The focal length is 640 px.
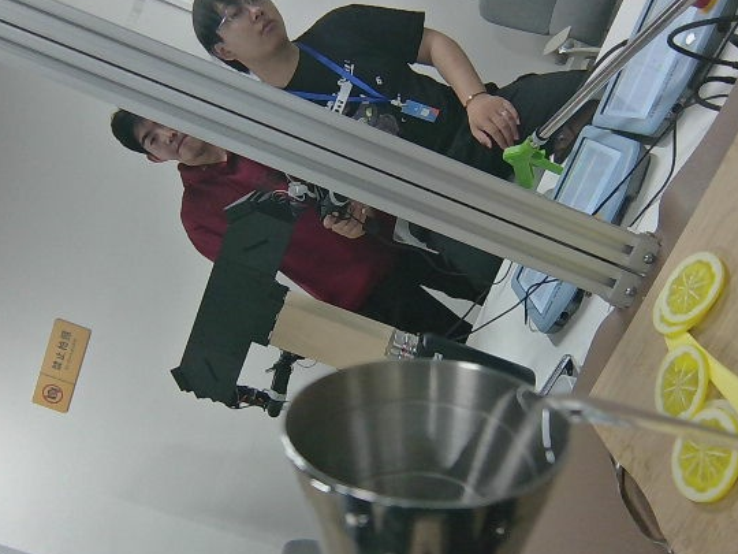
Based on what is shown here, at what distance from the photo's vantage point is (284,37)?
1627 mm

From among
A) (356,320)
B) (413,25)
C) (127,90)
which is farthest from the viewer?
(413,25)

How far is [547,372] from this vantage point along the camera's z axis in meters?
0.935

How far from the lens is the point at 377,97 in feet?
5.222

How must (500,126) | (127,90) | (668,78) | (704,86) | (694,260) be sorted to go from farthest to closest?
(500,126) → (668,78) → (704,86) → (127,90) → (694,260)

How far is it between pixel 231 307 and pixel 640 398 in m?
0.873

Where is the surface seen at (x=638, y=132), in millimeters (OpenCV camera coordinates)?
(365, -196, 868)

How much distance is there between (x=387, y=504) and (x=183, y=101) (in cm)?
43.6

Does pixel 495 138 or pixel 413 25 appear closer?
pixel 495 138

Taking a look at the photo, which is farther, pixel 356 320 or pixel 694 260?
pixel 356 320

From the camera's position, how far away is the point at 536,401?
234mm

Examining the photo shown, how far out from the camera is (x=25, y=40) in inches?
19.53

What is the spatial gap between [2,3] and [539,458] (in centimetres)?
51.2

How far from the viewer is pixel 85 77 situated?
1.678ft

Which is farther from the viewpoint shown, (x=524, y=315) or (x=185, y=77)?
(x=524, y=315)

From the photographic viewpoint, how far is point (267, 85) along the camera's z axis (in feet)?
1.723

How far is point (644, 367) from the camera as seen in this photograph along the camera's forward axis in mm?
504

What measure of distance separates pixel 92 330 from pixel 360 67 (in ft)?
5.316

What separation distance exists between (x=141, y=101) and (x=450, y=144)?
1.106 metres

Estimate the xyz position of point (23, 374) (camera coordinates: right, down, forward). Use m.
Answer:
(-1.415, 0.398, 2.580)

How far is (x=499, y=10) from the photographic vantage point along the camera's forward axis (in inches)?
82.50

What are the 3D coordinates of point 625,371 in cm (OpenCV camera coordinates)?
(21.2, 7.8, 52.9)

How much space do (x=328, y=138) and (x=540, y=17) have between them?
6.024 ft
